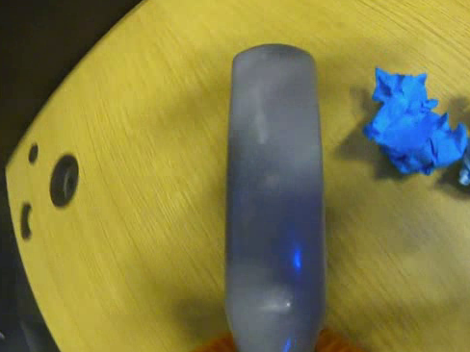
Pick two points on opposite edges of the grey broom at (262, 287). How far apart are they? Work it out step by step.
True size ≈ 3.3 cm
Edges: (225, 287), (325, 287)
Size in pixels = 325 − 225 = 100 px
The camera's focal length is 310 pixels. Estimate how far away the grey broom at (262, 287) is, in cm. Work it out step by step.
Depth = focal length × true size ÷ size in pixels = 310 × 3.3 ÷ 100 = 10.2 cm
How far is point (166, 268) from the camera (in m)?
0.170
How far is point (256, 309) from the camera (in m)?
0.091
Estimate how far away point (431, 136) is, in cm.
10.8
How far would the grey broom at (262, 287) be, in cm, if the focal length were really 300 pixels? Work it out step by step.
Depth = focal length × true size ÷ size in pixels = 300 × 3.3 ÷ 100 = 9.9 cm
